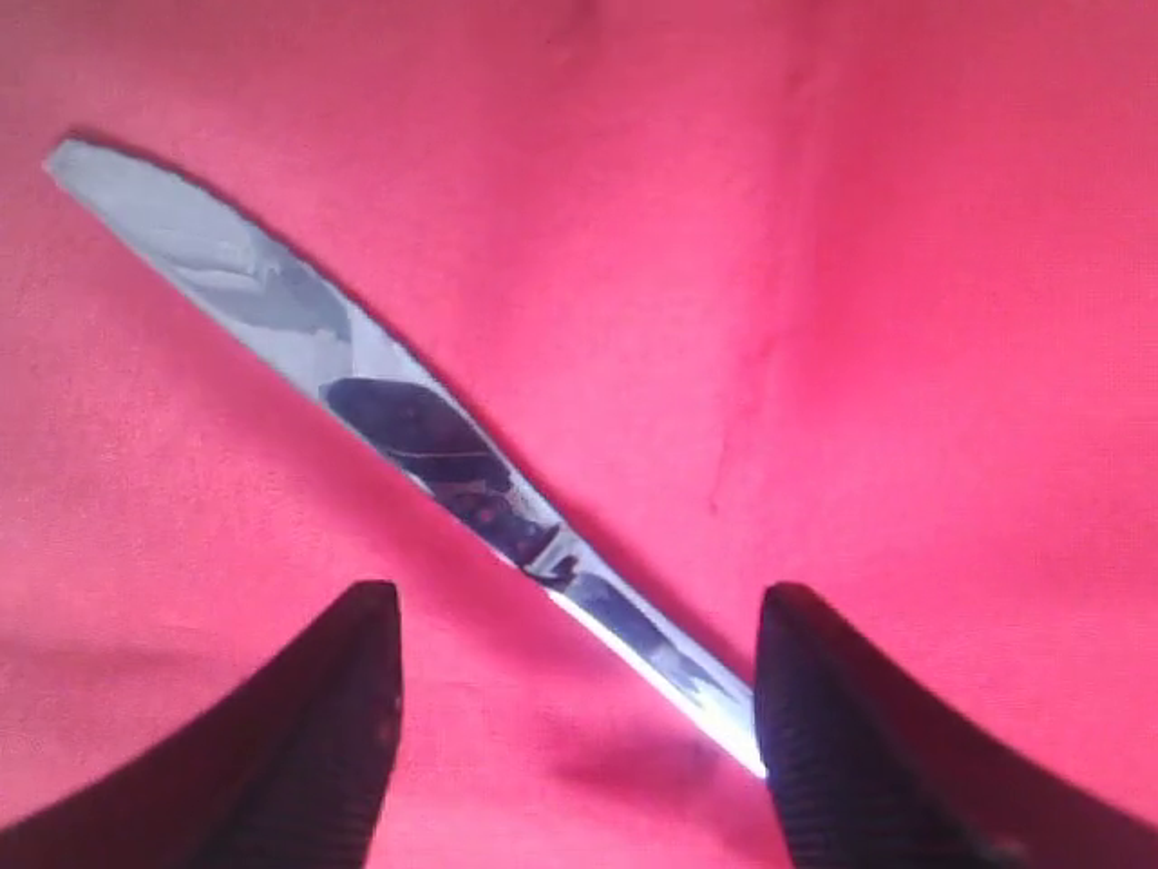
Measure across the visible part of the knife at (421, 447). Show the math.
True size ≈ 1.5 cm
Opposite edges: (402, 471), (459, 403)
Size in pixels = √((459 − 402)² + (471 − 403)²) = 89 px
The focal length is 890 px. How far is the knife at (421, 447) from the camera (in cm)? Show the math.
Depth = focal length × true size / size in pixels = 890 × 1.5 / 89 = 15.0 cm
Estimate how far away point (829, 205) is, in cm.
14.8
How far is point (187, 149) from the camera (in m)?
0.143
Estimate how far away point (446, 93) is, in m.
0.144
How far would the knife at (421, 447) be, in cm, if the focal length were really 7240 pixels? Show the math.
Depth = focal length × true size / size in pixels = 7240 × 1.5 / 89 = 122.0 cm
